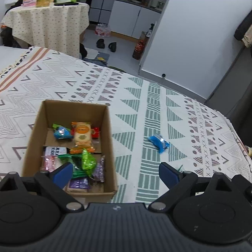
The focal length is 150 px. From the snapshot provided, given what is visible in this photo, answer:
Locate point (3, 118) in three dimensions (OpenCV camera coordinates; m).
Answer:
(-0.361, -0.024, 0.314)

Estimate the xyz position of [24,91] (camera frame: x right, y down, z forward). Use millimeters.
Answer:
(-359, -128, 412)

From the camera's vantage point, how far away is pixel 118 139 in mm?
390

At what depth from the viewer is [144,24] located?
2.026m

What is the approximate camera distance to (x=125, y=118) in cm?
45.4

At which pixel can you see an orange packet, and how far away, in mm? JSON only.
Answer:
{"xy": [83, 135], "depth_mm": 290}

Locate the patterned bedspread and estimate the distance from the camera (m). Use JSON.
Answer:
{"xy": [156, 100], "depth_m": 0.564}

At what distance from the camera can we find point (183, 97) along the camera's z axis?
25.17 inches

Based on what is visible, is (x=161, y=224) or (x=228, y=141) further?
(x=228, y=141)

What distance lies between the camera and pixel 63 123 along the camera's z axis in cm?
33.6

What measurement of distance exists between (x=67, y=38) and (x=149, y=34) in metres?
1.149

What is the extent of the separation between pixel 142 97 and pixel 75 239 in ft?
1.795

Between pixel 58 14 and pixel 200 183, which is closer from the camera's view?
pixel 200 183

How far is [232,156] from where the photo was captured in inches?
18.49

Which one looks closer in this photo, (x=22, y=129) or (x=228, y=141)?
(x=22, y=129)

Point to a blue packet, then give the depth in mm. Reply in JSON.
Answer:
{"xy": [159, 143], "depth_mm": 402}

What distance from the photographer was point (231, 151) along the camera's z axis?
484 mm

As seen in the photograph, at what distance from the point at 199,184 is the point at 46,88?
517mm

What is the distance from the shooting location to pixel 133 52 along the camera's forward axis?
176.8cm

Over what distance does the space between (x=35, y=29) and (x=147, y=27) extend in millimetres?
2105
